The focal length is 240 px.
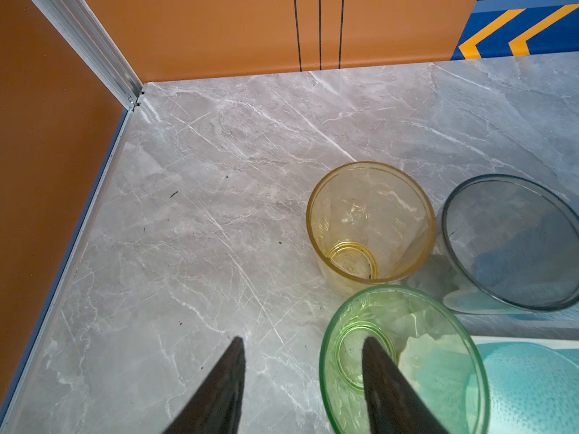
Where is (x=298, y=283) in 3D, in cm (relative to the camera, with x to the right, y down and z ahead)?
(1.1, 7.2, 28.6)

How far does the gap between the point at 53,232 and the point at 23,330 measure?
0.12 m

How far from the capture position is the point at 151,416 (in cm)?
25.5

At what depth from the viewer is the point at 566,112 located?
32.7 cm

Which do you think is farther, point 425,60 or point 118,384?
point 425,60

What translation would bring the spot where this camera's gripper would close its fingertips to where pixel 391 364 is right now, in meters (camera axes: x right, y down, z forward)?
(0.027, -0.006, -0.020)

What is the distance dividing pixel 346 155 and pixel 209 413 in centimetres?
32.9

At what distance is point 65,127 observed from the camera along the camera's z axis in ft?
1.30

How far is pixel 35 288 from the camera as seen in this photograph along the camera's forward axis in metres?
0.35

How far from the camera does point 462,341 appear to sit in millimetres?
124

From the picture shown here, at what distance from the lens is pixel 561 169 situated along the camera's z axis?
295 millimetres

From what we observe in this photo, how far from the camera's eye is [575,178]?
0.29 metres

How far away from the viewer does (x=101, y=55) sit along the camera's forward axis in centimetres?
43.3

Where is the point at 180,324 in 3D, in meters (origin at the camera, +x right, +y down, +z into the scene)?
(-0.122, 0.113, 0.287)

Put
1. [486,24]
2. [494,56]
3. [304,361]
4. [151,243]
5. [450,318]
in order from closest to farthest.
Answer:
1. [450,318]
2. [304,361]
3. [151,243]
4. [486,24]
5. [494,56]

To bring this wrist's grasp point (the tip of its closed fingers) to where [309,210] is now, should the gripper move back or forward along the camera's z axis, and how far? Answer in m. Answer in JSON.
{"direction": "forward", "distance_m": 0.070}

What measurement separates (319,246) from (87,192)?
452 mm

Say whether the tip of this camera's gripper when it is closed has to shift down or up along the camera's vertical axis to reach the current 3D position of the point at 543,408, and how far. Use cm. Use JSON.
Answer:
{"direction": "down", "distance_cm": 4.8}

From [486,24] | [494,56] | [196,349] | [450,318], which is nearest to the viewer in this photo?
[450,318]

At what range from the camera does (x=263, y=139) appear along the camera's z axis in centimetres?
38.1

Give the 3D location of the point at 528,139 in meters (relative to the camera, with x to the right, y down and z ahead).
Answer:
(0.335, -0.102, 0.318)

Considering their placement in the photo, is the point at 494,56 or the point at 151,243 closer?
the point at 151,243

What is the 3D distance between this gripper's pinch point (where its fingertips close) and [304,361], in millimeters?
183

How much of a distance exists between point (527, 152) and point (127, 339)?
549 mm

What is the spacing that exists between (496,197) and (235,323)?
10.51 inches

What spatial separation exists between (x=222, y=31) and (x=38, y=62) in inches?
10.29
